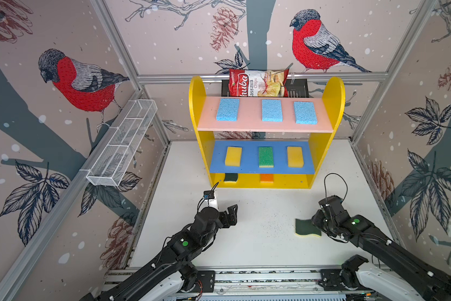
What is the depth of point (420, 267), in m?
0.45
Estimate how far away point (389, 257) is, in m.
0.50
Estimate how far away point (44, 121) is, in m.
0.55
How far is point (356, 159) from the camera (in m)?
1.14
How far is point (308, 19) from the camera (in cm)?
80.3
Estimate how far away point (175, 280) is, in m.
0.61
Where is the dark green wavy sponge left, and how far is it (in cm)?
(228, 176), 102.7 cm
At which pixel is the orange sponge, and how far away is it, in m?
(265, 178), 1.025 m
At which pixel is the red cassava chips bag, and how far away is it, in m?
(242, 83), 0.881 m
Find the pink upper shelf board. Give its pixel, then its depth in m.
(249, 119), 0.740 m
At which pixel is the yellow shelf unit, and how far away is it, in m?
(250, 142), 1.271 m
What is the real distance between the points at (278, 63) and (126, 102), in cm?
72.3
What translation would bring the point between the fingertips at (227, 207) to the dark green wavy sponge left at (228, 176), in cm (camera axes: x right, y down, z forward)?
-1.8, -10.1, 21.9
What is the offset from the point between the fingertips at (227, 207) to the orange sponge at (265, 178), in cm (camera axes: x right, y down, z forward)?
17.1, -9.4, 21.8
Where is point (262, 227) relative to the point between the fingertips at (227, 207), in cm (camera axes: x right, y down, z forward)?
14.7, 10.9, 7.6
